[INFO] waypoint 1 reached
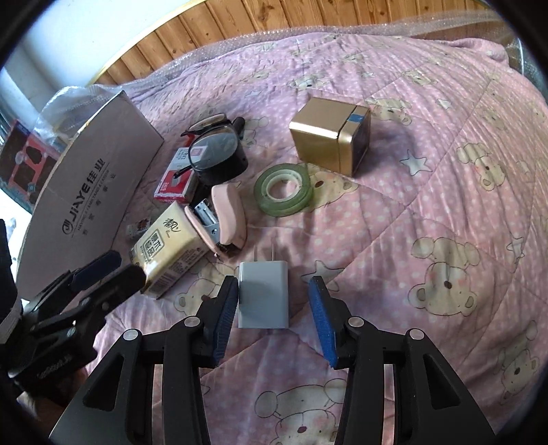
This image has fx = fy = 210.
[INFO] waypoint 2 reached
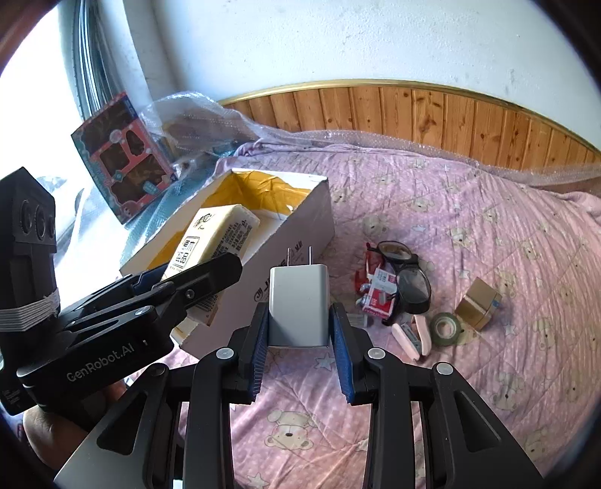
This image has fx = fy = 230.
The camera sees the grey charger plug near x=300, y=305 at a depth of 11.1 cm.
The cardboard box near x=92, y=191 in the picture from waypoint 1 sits 19.5 cm from the camera.
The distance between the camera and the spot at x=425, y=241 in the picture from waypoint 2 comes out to 37.1 cm.
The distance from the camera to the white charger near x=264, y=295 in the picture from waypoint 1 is 12.4 cm.
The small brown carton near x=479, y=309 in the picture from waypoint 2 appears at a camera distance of 22.4 cm.
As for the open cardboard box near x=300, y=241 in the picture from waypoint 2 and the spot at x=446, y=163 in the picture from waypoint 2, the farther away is the spot at x=446, y=163 in the picture from waypoint 2.
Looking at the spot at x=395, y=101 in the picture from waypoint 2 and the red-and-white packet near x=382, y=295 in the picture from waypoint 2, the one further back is the spot at x=395, y=101 in the picture from waypoint 2.
